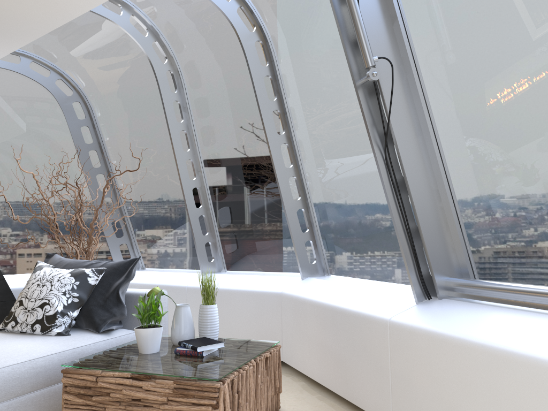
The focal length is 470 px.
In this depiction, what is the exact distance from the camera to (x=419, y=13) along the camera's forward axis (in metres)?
2.49

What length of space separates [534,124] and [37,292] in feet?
10.7

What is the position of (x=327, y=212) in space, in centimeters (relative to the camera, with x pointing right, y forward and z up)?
(45, 403, -6)

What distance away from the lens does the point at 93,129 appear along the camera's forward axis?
576 centimetres

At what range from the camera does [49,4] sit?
3.61 m

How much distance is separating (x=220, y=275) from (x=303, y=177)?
1.39m

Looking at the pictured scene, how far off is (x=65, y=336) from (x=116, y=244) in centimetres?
269

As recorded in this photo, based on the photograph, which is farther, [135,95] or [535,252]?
[135,95]

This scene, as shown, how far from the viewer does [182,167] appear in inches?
188

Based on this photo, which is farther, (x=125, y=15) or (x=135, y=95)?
(x=135, y=95)

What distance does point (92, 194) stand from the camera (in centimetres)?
570

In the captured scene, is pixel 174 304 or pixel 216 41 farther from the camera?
pixel 174 304

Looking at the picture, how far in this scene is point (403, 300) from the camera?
9.24 ft

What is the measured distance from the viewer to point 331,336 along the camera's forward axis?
3198 mm

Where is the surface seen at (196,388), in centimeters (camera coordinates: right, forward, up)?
(-37, 228, -88)

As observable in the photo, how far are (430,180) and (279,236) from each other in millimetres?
2147

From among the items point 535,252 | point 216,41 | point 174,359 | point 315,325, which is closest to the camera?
point 535,252

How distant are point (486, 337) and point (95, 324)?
101 inches

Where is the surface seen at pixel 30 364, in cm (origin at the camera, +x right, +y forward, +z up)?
(-141, 275, -92)

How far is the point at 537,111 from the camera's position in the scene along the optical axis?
205 centimetres

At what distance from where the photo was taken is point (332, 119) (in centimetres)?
355

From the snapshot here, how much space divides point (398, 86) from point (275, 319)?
2272 millimetres

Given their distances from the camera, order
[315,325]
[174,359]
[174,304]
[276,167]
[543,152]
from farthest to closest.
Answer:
[174,304]
[276,167]
[315,325]
[174,359]
[543,152]
